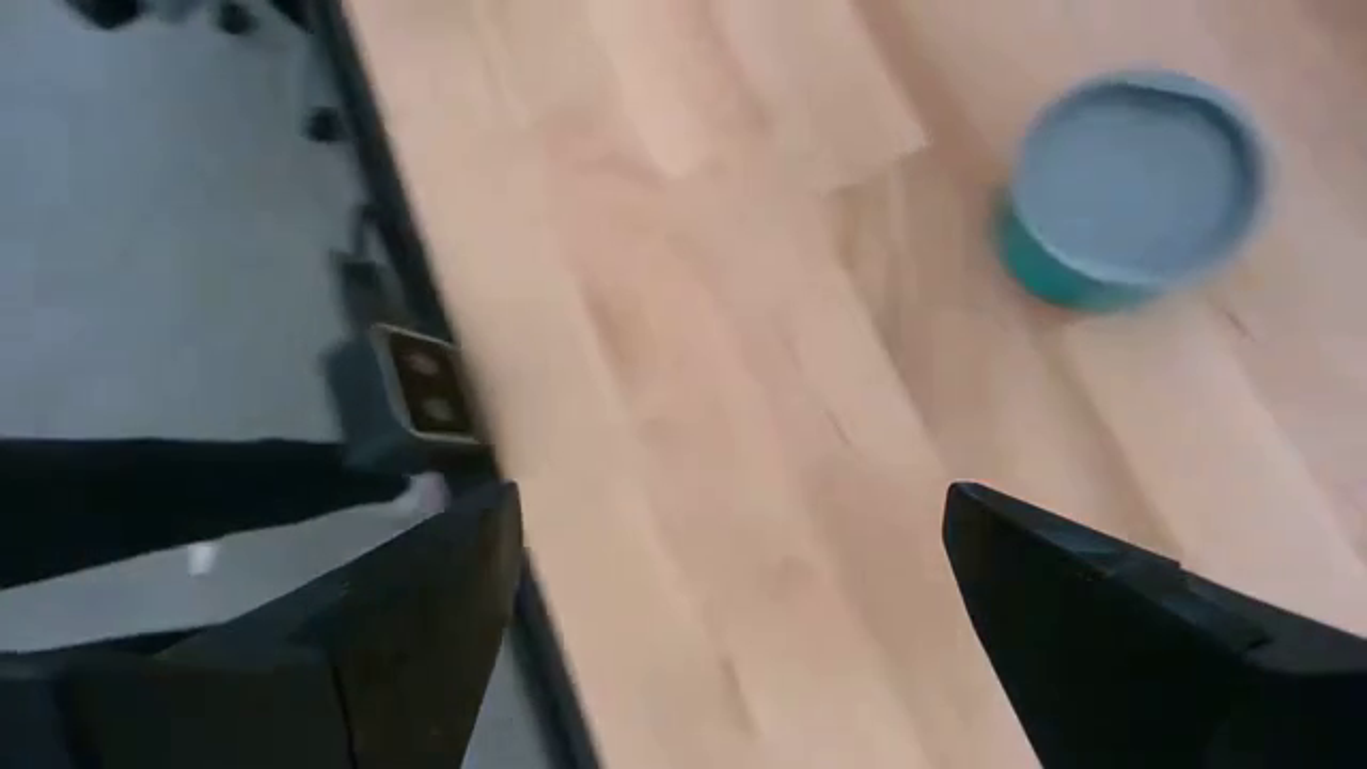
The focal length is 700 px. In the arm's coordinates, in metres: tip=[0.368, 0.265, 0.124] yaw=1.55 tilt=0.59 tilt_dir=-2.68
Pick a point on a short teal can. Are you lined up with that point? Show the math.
Short teal can: pixel (1133, 206)
Where the gripper would land: (828, 504)
Error right in the image ≈ 0.093 m
Error up in the image ≈ 0.087 m
Image right, in the arm's axes = (cos(yaw), sin(yaw)) = (cos(1.55), sin(1.55)) = (0.021, 1.000)
Image up, in the arm's axes = (-sin(yaw), cos(yaw)) = (-1.000, 0.021)
Move = error right · image right + error up · image up = 0.093 · (0.021, 1.000) + 0.087 · (-1.000, 0.021) = (-0.085, 0.095) m
Goal = tip + move = (0.368, 0.265) + (-0.085, 0.095) = (0.283, 0.360) m
Length of the move = √((-0.085)² + 0.095²) = 0.127 m
Lined up (within 0.02 m)? 0.127 ≥ 0.02, so no
